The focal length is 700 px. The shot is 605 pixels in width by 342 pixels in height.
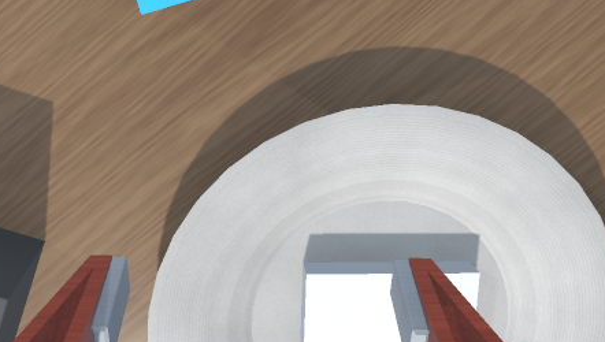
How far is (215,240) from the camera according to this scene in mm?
234

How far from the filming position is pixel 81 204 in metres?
0.238

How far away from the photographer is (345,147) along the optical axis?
230 millimetres

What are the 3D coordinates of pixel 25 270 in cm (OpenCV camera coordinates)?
(-8.7, 3.1, 21.6)

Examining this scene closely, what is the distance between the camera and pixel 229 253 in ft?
0.780

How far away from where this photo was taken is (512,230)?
250mm

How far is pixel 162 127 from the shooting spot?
23.4 cm

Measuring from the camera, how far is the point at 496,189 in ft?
0.795

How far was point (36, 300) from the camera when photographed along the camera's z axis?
0.246 metres

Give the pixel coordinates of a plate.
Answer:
[374,215]
